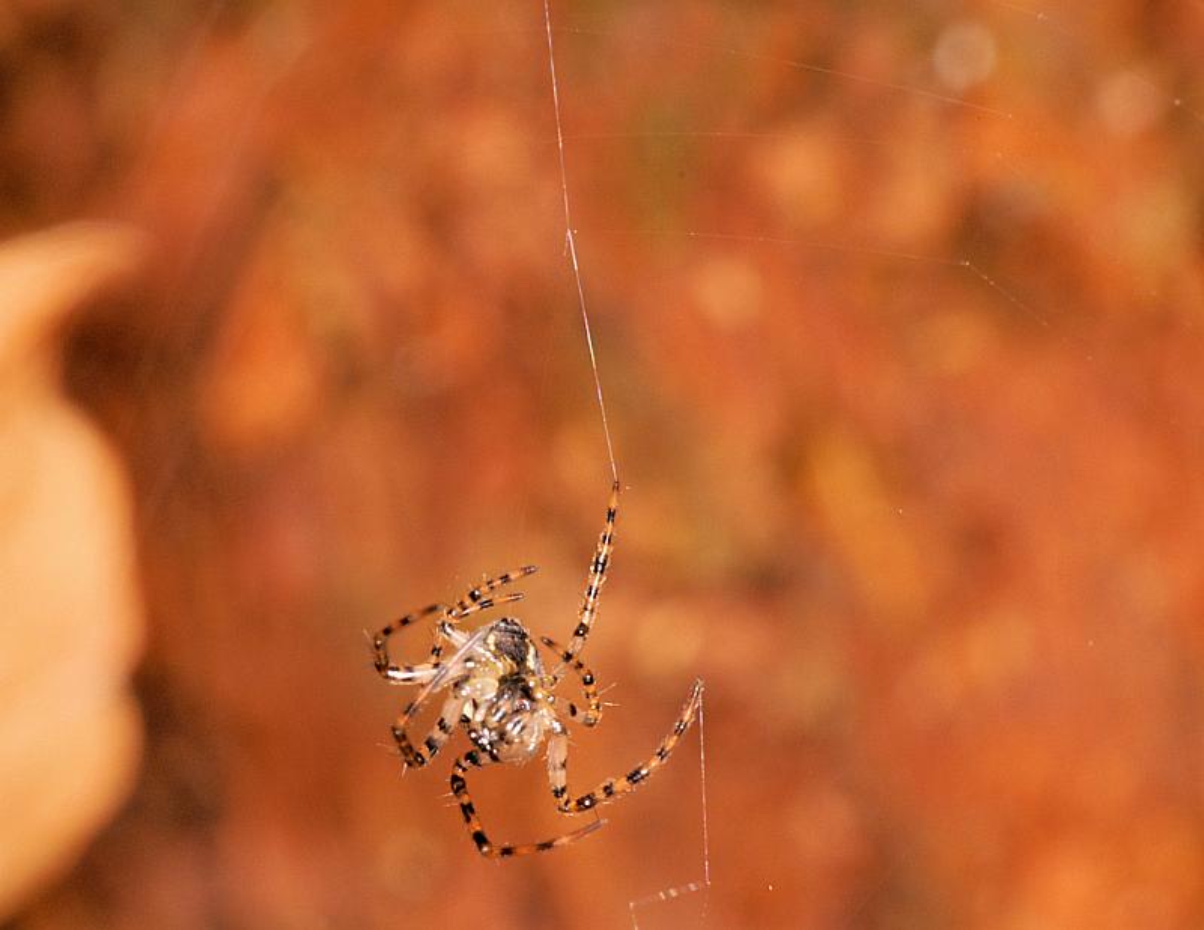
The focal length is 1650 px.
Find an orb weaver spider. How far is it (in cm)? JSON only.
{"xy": [513, 695], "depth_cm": 9.1}
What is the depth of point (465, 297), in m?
0.118
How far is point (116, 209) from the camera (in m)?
0.120
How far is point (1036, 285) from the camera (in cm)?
11.3
